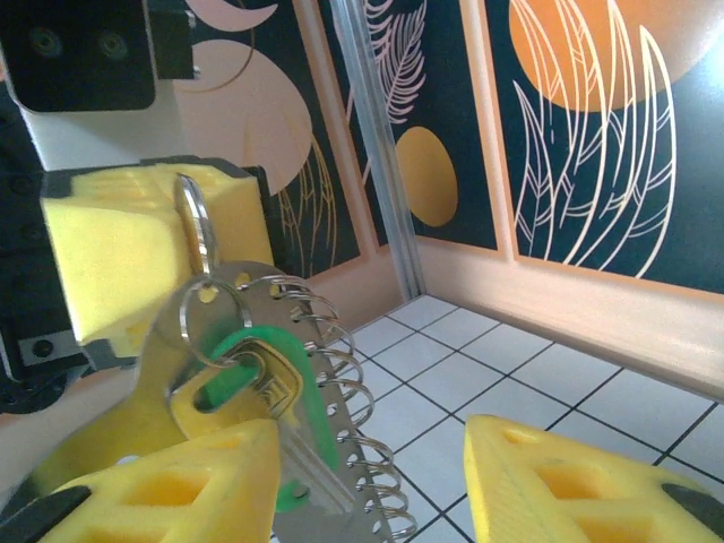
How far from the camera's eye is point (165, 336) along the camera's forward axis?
0.082m

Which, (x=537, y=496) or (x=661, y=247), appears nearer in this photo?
(x=537, y=496)

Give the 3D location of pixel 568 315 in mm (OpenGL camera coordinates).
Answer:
(293, -55, -630)

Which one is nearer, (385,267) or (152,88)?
(152,88)

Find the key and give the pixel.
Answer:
(267, 376)

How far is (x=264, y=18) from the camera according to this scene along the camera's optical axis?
0.706 meters

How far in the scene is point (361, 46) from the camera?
0.767 meters

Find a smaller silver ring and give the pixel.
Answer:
[210,312]

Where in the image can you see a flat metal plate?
[339,475]

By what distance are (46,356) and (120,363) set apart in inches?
2.33

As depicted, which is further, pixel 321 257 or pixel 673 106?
pixel 321 257

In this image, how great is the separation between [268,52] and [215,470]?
0.770m

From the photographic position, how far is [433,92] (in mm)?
689

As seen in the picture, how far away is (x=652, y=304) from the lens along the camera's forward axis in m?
0.519

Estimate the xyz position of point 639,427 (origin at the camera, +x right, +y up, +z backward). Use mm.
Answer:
(293, -159, -466)

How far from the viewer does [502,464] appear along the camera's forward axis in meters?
0.070

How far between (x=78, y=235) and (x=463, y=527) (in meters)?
0.430

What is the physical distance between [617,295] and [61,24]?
59.6cm

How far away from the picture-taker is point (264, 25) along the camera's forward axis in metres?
0.708

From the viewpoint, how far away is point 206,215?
0.092 metres
